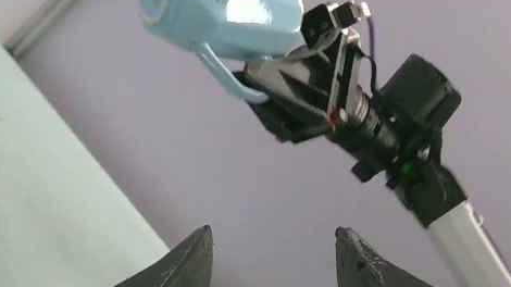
**how far to the blue mug at (222,3) from the fingertips
Give it in mm. No need to be exact. Digits only.**
209

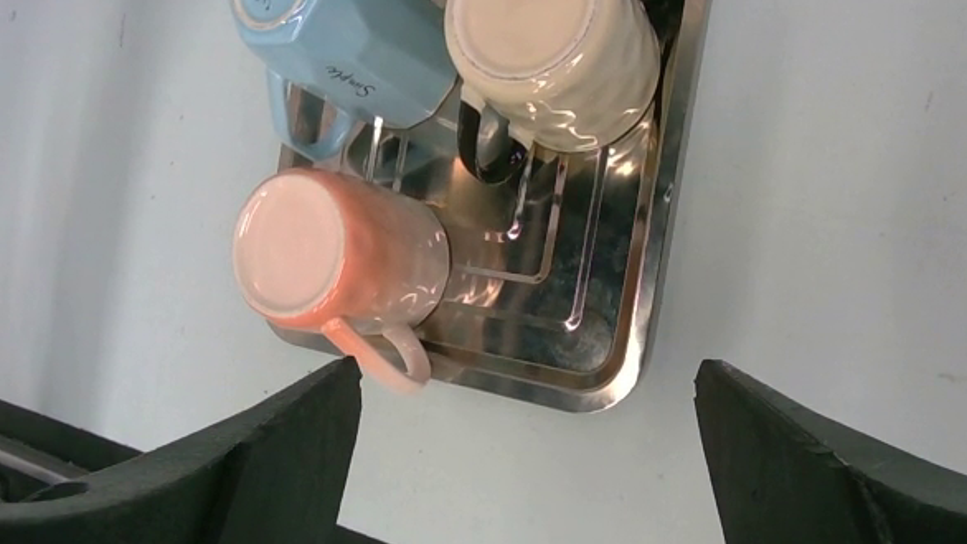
**how far to the tray at (545,318) from the fingertips
Give it in mm. No need to be exact. Digits only.**
212

